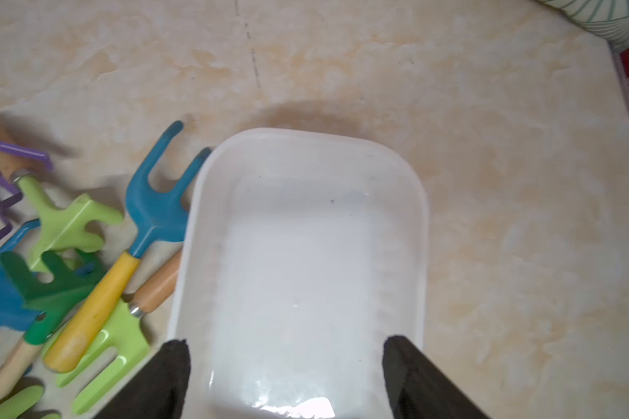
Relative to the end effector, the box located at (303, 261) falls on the right.
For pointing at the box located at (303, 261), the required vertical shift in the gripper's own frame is down.
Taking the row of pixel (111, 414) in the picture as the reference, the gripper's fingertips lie above it.
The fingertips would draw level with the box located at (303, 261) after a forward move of 0.134 metres.
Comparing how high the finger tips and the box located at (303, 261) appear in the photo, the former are lower.
